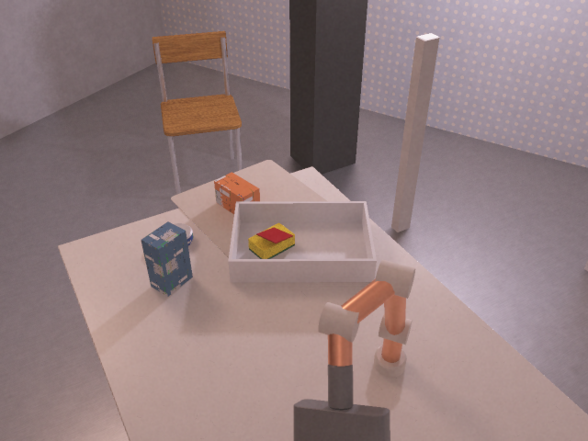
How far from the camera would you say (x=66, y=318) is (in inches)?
104.83

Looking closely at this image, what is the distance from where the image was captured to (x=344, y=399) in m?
0.94

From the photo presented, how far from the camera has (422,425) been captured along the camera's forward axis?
116.4 cm

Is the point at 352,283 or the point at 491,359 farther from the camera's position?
the point at 352,283

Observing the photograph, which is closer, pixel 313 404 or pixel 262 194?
pixel 313 404

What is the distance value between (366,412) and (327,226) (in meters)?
0.81

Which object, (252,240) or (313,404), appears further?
(252,240)

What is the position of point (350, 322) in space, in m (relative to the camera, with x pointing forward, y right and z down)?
(0.938, 0.094, 0.168)

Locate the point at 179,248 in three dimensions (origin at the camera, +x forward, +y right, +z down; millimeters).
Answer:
(1422, -287, 70)

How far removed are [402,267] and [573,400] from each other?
5.780ft

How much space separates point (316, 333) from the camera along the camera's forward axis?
1.36m

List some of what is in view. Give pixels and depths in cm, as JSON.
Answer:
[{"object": "sponge", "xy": [268, 246], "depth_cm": 154.3}, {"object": "box", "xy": [167, 258], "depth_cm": 139.8}]

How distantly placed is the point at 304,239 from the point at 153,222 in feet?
1.51

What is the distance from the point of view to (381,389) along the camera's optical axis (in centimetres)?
123.5

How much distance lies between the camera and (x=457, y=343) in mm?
1335

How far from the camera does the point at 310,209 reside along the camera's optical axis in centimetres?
166.4

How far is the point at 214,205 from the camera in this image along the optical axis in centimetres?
176.8

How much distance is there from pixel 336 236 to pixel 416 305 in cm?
32.7
